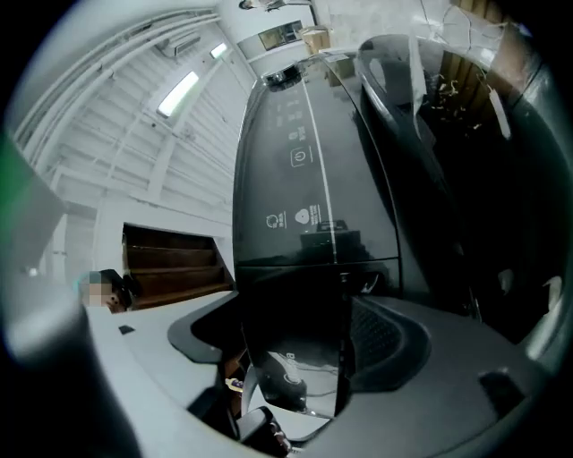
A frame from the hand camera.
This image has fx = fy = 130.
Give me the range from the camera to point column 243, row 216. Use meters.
0.104 m
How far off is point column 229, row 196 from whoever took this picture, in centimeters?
264.6 cm
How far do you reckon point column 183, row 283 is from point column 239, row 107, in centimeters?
438.4 cm
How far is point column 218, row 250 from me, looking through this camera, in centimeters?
191.1 cm
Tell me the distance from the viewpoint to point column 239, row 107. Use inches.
116.4 in
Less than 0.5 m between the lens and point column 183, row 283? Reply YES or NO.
NO
